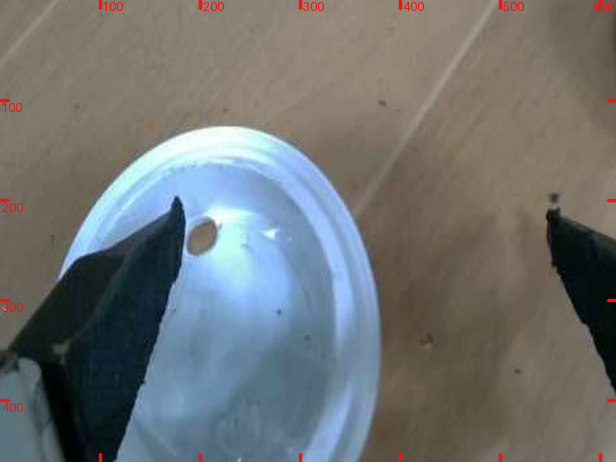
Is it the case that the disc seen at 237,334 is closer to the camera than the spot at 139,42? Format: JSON {"result": true}
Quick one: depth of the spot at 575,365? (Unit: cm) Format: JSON {"result_cm": 13.2}
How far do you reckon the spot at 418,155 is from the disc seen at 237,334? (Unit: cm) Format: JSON {"result_cm": 8.0}
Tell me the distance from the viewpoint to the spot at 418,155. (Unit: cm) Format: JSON {"result_cm": 15.4}
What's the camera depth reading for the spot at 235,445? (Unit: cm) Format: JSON {"result_cm": 13.9}
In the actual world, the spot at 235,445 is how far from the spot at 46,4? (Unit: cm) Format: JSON {"result_cm": 16.4}
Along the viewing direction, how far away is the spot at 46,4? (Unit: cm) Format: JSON {"result_cm": 18.8}
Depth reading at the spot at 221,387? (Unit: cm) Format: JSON {"result_cm": 14.3}
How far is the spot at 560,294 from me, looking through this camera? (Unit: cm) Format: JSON {"result_cm": 13.8}
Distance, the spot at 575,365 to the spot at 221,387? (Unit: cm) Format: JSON {"result_cm": 11.4}
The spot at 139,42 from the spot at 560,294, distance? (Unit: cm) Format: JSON {"result_cm": 17.5}
